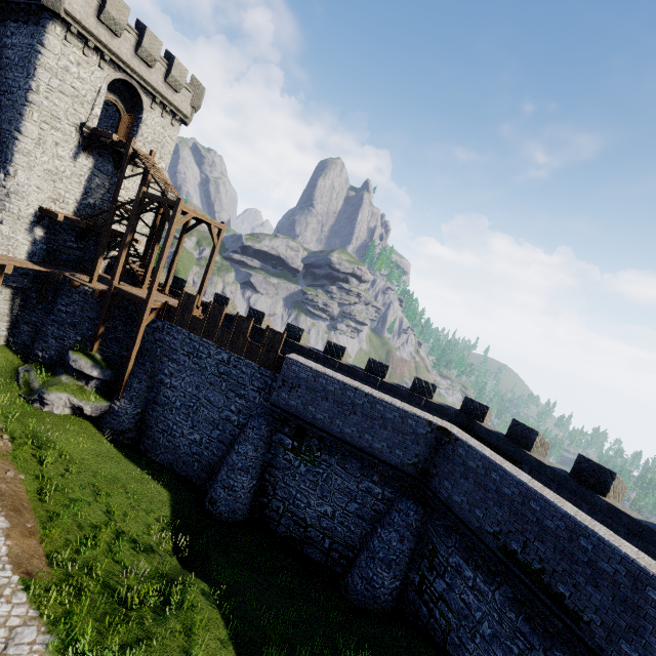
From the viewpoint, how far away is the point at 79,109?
20.9m

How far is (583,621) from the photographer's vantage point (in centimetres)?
875

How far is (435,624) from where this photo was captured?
41.6 ft

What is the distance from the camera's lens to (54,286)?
21156mm

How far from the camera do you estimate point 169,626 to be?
9.55 metres

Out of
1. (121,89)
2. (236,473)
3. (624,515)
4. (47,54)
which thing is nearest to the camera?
(624,515)

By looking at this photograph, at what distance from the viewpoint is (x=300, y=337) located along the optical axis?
2102 centimetres

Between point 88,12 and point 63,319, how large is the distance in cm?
1815

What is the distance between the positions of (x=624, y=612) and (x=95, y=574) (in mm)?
15151

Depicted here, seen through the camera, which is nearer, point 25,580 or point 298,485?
point 25,580

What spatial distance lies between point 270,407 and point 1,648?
10.9m

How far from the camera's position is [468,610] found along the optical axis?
11.8 metres

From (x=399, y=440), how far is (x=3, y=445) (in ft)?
55.2

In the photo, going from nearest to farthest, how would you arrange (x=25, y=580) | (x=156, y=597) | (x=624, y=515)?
1. (x=25, y=580)
2. (x=156, y=597)
3. (x=624, y=515)

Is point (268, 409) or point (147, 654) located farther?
point (268, 409)

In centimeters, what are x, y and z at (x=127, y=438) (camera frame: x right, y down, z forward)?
(-1180, 649, 1931)

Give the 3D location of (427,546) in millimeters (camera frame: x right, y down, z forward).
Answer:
(4213, 9226, 13828)

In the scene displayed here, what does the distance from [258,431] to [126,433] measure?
856 centimetres

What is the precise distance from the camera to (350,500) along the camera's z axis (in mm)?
15898

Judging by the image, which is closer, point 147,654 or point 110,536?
point 147,654

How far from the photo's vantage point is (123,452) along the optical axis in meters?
18.3

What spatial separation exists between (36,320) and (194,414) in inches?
485

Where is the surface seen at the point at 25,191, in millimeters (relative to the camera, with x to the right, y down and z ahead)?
(-18122, -8187, 19625)
